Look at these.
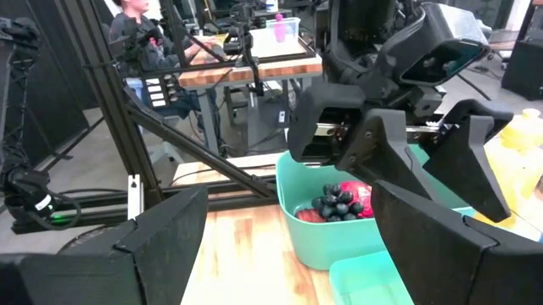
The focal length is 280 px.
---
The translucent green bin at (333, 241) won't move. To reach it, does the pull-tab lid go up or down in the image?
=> down
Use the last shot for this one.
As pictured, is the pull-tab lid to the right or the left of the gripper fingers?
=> right
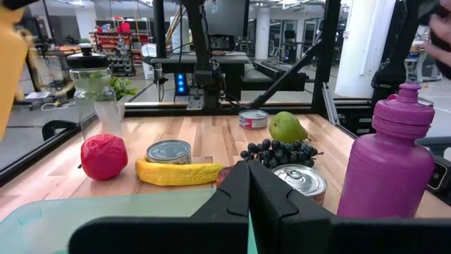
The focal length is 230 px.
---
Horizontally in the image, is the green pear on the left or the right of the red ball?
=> right
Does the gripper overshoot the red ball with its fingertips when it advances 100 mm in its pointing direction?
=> no
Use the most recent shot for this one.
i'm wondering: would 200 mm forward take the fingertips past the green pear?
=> no
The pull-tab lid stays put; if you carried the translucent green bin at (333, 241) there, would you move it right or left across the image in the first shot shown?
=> right
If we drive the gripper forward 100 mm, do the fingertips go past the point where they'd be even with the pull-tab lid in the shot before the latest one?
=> no
